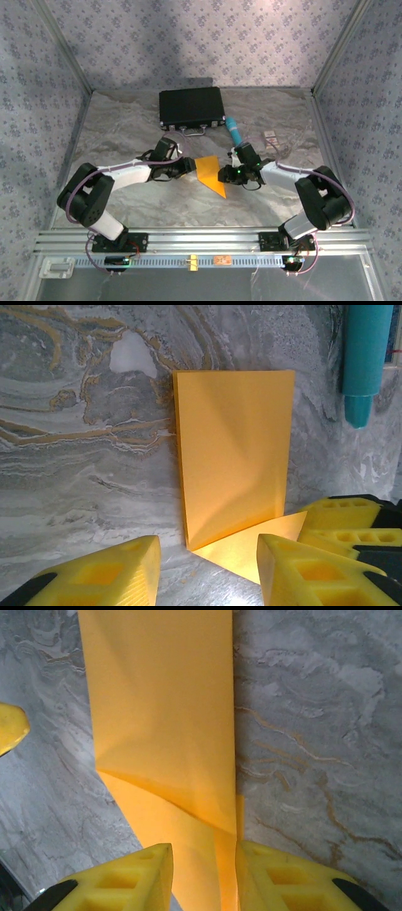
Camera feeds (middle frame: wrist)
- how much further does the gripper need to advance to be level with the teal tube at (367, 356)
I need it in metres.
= 0.170
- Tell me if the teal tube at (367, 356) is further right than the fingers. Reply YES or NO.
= YES
